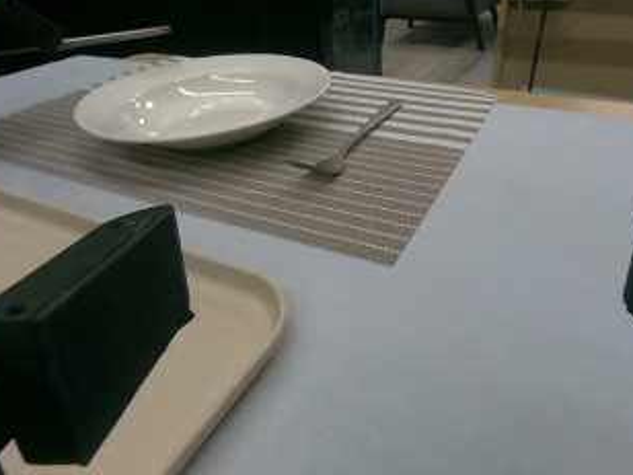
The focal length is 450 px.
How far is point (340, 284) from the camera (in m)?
0.233
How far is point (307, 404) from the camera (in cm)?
17.8
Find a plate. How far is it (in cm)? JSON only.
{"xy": [200, 95], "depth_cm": 44.5}
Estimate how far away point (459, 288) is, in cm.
22.7
